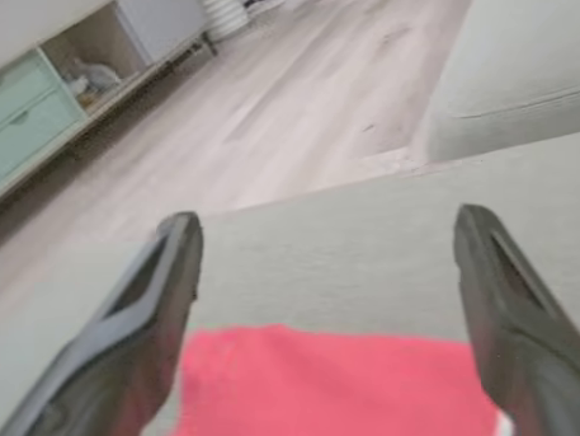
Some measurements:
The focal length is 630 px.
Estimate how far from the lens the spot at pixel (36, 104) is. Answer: 90.7 inches
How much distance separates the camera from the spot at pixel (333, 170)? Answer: 55.2 inches
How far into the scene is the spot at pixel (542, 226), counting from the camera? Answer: 11.6 inches
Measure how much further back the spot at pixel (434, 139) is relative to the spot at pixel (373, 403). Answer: 15.0 inches
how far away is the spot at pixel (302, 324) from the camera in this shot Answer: 12.6 inches
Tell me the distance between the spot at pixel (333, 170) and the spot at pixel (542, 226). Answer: 43.8 inches
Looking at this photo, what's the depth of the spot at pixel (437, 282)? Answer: 11.6 inches
